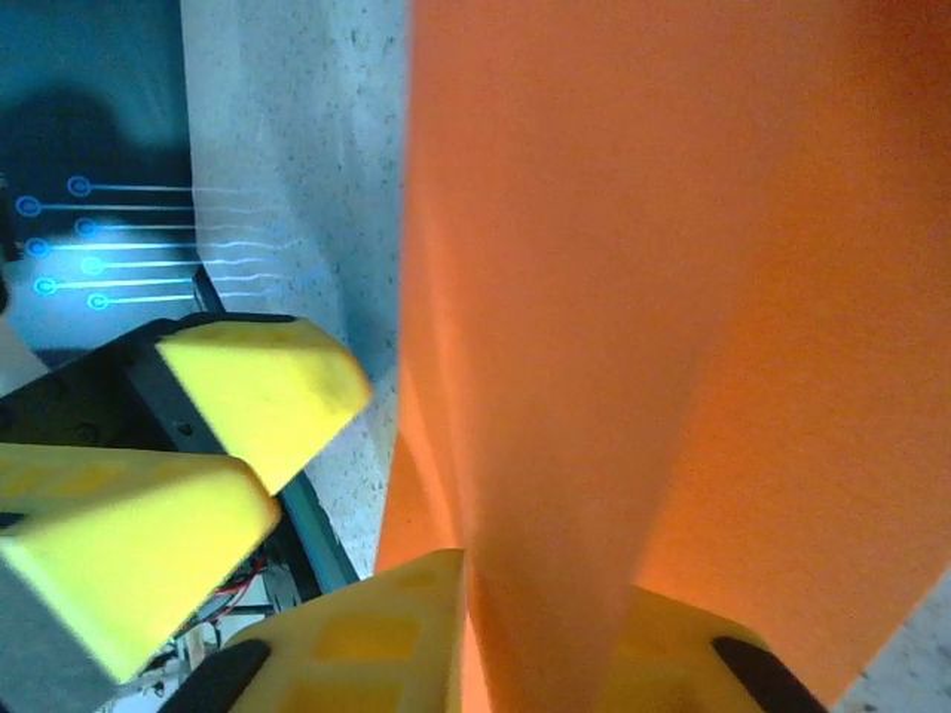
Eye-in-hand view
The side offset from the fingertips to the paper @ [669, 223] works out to 27 mm right.
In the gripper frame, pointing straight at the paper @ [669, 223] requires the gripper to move up.
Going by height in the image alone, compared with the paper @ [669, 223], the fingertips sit lower.
